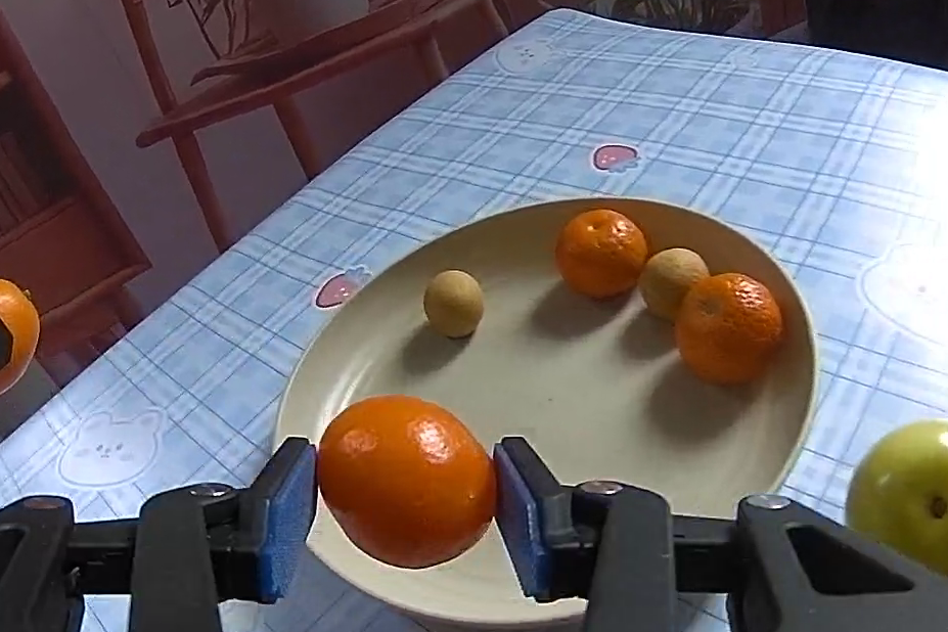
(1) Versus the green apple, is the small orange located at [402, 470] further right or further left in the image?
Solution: Left
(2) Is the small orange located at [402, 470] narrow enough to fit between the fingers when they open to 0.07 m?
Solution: Yes
